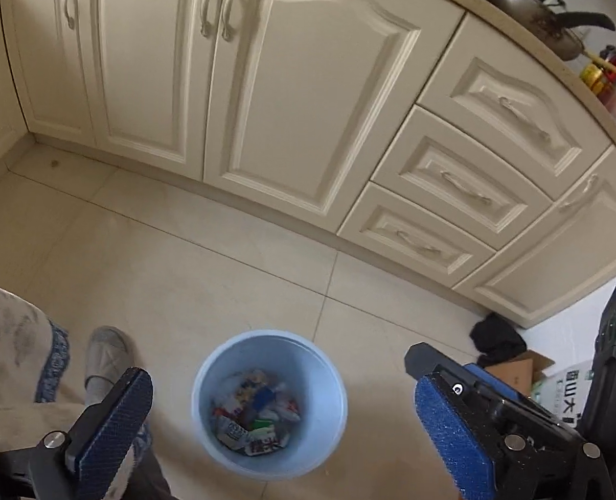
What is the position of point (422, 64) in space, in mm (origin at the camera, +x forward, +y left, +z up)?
(479, -198, 322)

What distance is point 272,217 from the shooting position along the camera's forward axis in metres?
0.962

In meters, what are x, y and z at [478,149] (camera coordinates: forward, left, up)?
(0.572, -0.336, 0.204)

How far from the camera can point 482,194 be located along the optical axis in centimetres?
64.7

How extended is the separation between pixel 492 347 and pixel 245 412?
2.657 feet

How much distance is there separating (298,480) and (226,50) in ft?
3.097

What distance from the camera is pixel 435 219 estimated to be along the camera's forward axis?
743 mm

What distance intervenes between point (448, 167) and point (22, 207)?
1.214 m

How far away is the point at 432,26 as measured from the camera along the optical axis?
417 millimetres

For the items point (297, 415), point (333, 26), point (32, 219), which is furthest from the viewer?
point (32, 219)

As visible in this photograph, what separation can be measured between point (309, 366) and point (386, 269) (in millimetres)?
494

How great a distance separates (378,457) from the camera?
0.711 m

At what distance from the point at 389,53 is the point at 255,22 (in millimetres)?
241

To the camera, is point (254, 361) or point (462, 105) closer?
point (462, 105)

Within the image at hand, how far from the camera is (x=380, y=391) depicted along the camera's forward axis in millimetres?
807

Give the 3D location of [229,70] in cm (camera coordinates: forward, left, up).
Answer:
(58.7, 15.0, 36.9)

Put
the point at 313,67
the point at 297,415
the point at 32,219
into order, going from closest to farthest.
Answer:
the point at 313,67, the point at 297,415, the point at 32,219

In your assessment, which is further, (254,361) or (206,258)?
(206,258)

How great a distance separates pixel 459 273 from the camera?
84.8 centimetres

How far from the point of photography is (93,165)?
3.026 ft

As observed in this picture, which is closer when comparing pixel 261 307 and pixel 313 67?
pixel 313 67

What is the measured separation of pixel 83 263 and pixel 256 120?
590 mm

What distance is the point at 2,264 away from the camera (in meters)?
0.661
